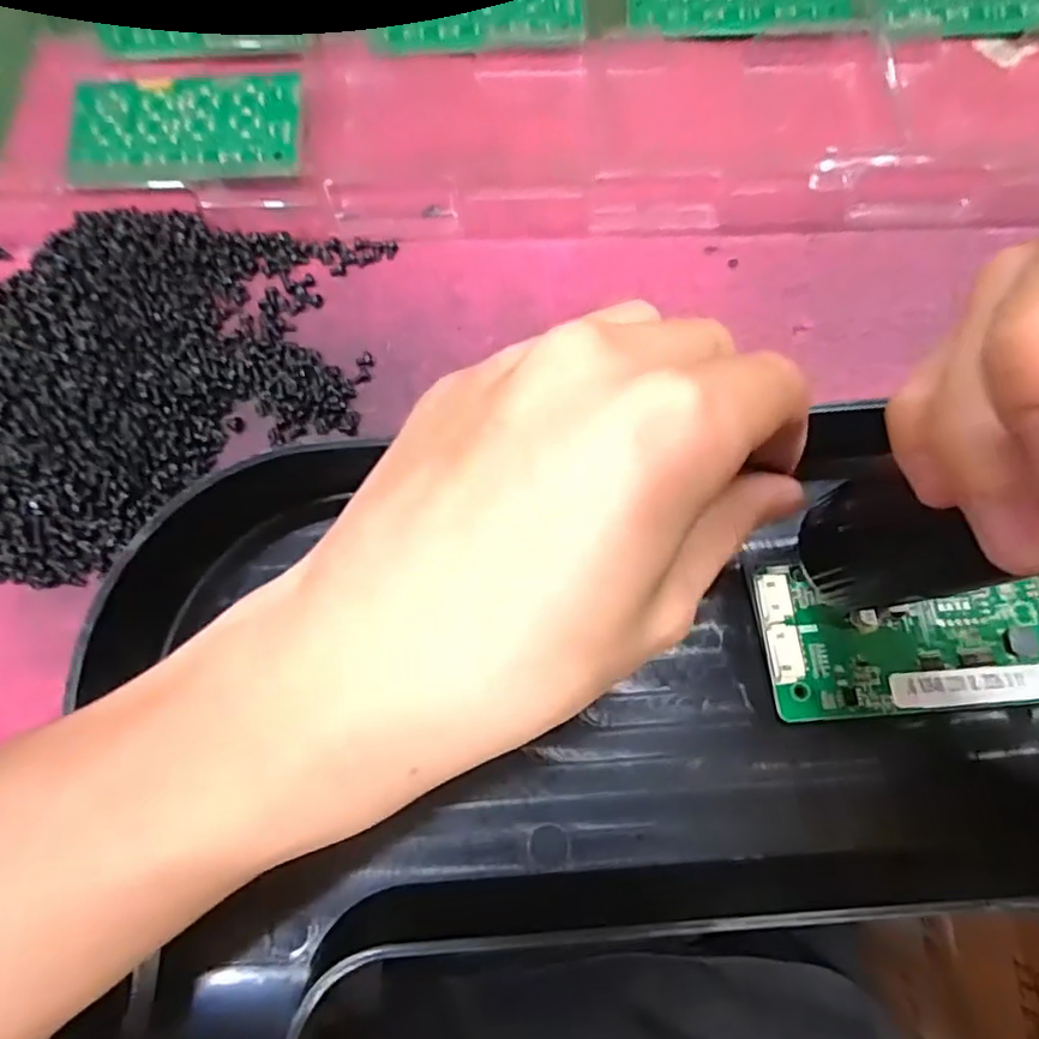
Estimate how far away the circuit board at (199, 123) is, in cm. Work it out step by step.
Edges: (68, 136), (300, 126)
Physical size ≈ 9.3 cm
Size in pixels = √((300 − 68)² + (136 − 126)²) = 232 px
Focal length ≈ 710 px
Distance = focal length × physical size ÷ size in pixels = 710 × 9.3 ÷ 232 = 28.5 cm
